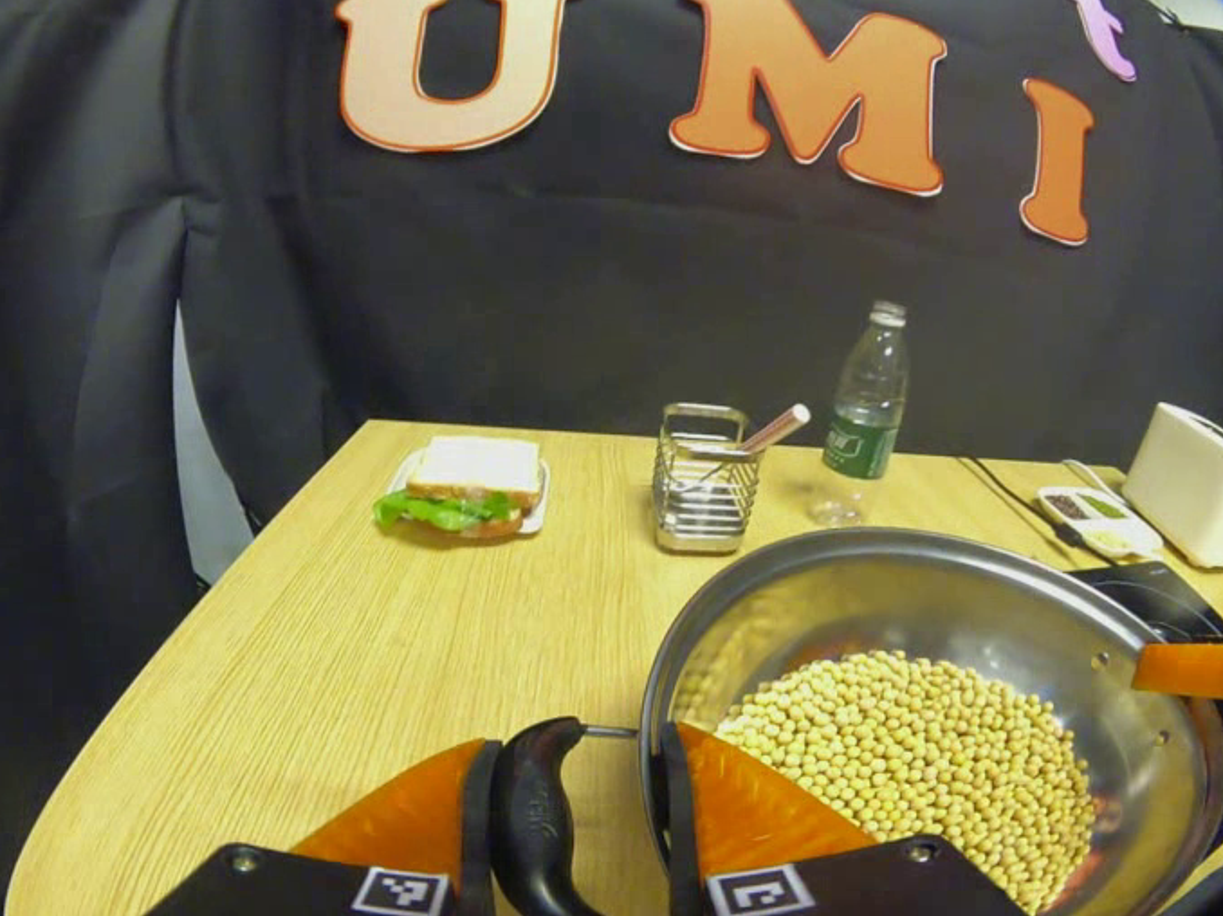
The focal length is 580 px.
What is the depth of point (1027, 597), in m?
0.225
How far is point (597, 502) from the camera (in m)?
0.526
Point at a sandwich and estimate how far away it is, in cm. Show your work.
Location: (471, 485)
Edges: (404, 482), (541, 491)
Apparent size = √((541 - 404)² + (491 - 482)²) = 137 px
Physical size ≈ 10.7 cm
Distance from the camera = focal length · physical size / apparent size = 580 · 10.7 / 137 = 45.3 cm
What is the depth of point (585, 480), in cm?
56.6
